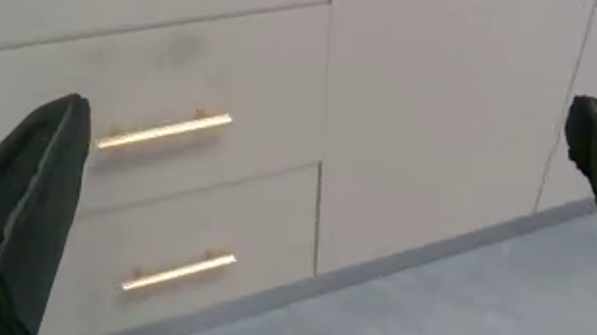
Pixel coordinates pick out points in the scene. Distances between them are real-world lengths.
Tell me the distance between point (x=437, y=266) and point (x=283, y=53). roughly 55.6 cm
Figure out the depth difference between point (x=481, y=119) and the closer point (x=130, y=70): roughly 26.0 cm
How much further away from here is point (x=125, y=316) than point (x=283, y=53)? roughly 12.9 cm
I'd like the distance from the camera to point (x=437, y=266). roughly 108.5 cm
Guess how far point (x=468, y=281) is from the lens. roughly 106.5 cm
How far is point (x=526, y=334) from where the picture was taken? roughly 99.2 cm
